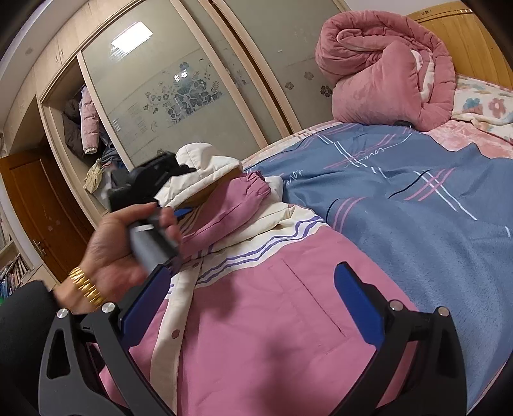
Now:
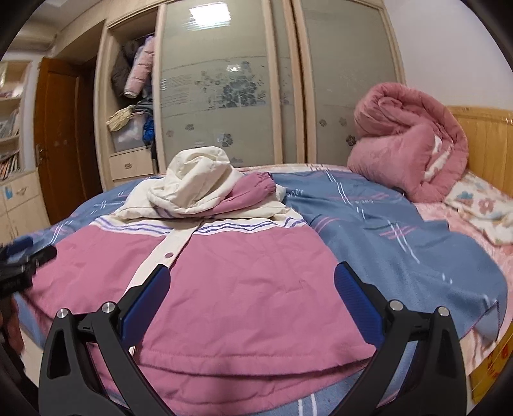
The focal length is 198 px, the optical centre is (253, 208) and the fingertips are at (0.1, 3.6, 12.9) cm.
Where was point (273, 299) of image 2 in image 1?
[312, 368]
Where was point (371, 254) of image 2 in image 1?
[419, 236]
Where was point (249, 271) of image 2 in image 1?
[271, 336]
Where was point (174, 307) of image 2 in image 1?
[200, 404]
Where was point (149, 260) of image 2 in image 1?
[159, 345]
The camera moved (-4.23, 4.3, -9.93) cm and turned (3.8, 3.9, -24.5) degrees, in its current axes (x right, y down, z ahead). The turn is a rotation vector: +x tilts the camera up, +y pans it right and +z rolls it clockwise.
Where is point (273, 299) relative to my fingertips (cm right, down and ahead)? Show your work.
Same point in image 1: (312, 368)
Lens distortion: too large to triangulate
Depth by eye: about 20.6 cm
Right of the camera: about 2.3 cm
Down from the camera: about 10.2 cm
From the fingertips = (right, down, depth) - fingertips = (2.3, 10.2, 20.6) - (0.1, 3.6, 12.9) = (2.2, 6.6, 7.7) cm
Between the fingers? no
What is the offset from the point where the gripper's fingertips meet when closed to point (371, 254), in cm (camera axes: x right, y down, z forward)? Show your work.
Same point in image 1: (419, 236)
Lens distortion: too large to triangulate
Depth by eye: about 26.3 cm
Right of the camera: about 18.4 cm
Down from the camera: about 7.2 cm
From the fingertips = (right, down, depth) - fingertips = (18.4, 7.2, 26.3) - (0.1, 3.6, 12.9) = (18.3, 3.6, 13.4) cm
Between the fingers? no
